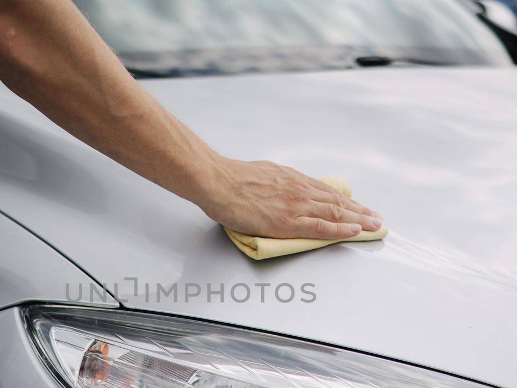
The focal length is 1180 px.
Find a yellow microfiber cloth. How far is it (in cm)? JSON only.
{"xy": [299, 244], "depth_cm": 122.7}
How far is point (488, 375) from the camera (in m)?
1.088
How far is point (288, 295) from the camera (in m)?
1.159
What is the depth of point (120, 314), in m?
1.159
